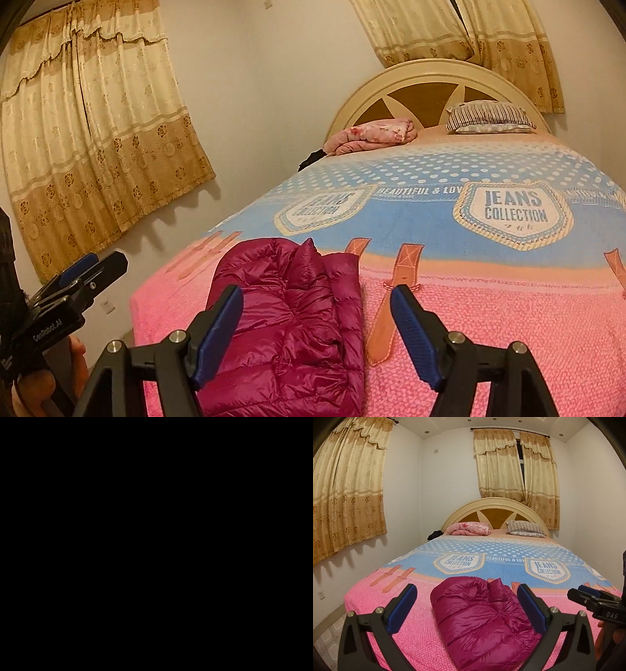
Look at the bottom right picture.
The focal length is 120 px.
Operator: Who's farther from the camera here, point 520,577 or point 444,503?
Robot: Farther: point 444,503
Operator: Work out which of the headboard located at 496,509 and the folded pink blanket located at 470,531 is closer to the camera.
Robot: The folded pink blanket is the nearer one.
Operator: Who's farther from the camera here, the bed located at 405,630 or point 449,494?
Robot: Point 449,494 sits farther back.
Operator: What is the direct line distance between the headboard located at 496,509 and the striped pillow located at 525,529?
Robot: They're about 2.0 ft apart.
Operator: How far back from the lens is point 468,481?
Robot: I'd say 6.2 ft.
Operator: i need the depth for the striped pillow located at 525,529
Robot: It's 5.1 ft away.
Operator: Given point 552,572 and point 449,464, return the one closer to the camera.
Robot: I'd say point 552,572.
